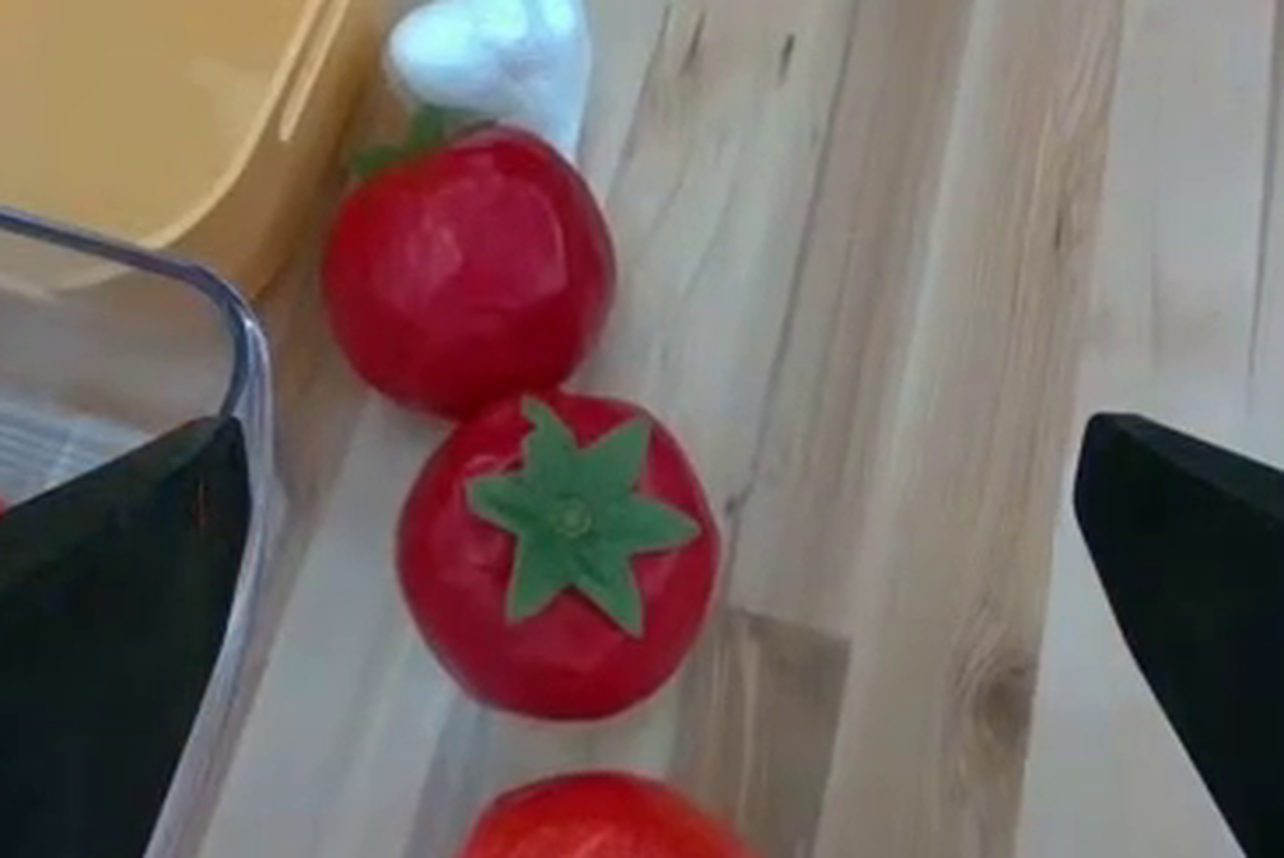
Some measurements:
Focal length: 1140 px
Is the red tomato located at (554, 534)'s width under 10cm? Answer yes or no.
Yes.
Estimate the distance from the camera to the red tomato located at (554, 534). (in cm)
21.5
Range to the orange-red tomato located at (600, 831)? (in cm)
21.0
